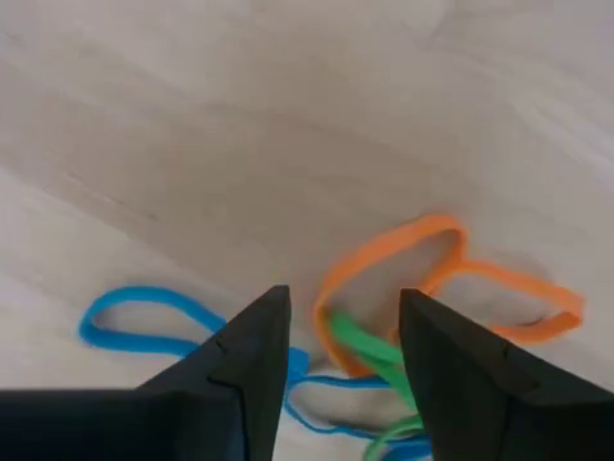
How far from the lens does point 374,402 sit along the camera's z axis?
15.4cm

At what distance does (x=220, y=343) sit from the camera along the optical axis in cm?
7.2

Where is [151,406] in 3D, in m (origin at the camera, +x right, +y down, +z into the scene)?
(-0.013, 0.015, 0.034)

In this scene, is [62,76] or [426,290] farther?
[426,290]

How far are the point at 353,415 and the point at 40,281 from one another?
0.120 metres

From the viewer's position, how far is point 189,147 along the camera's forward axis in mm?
120

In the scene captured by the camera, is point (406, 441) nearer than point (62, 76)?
No

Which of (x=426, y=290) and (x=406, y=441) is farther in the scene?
(x=406, y=441)

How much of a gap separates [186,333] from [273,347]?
75 mm

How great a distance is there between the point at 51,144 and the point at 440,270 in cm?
12.4

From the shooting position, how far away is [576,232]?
0.132 meters

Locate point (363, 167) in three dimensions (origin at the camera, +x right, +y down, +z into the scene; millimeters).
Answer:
(17, -19, 123)

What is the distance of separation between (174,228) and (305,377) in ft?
0.230

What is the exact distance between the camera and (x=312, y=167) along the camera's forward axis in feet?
0.402

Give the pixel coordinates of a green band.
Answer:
(356, 345)

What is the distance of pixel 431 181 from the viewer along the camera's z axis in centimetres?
12.5

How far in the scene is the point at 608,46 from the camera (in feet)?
0.368

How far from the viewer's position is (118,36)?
109 mm
